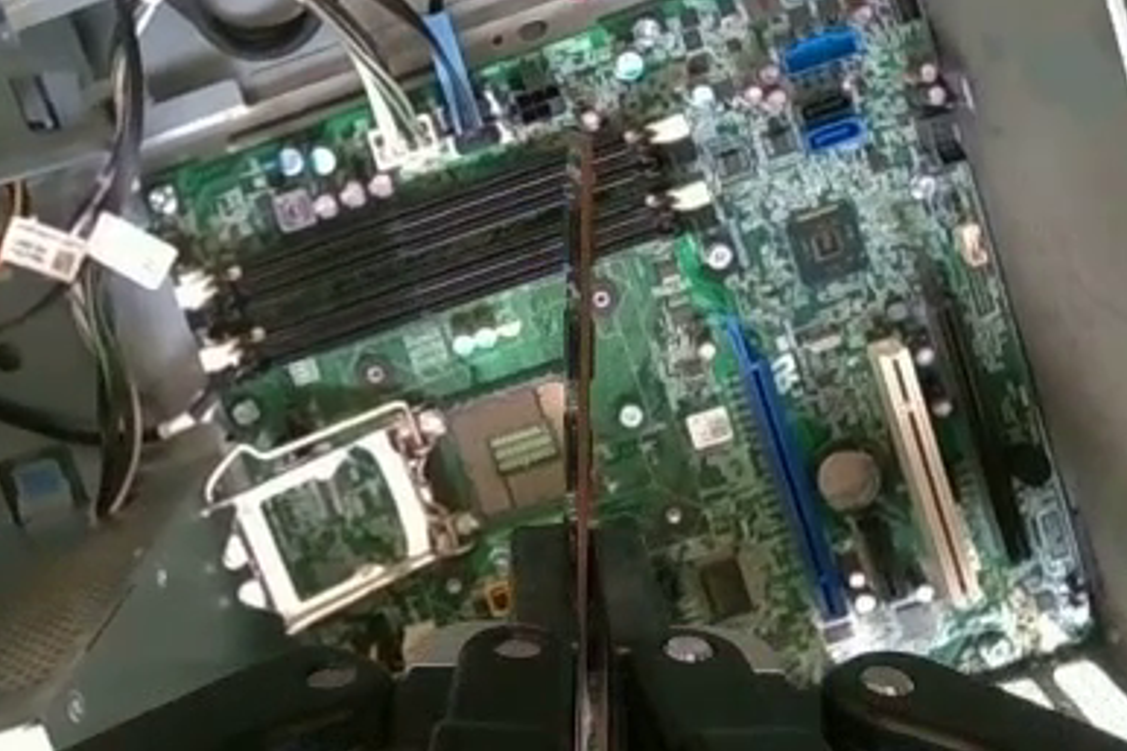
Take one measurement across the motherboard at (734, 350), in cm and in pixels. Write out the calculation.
Physical size ≈ 24.1 cm
Edges: (248, 473), (1001, 284)
Size in the image = √((1001 - 248)² + (473 - 284)²) = 776 px
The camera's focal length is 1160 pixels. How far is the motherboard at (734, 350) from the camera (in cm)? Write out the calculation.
Depth = focal length × physical size / size in the image = 1160 × 24.1 / 776 = 36.0 cm
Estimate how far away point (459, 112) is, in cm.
33.1
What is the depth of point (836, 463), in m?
0.363
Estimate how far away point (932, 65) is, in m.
0.345
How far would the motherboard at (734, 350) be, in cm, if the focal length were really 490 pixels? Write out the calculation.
Depth = focal length × physical size / size in the image = 490 × 24.1 / 776 = 15.2 cm
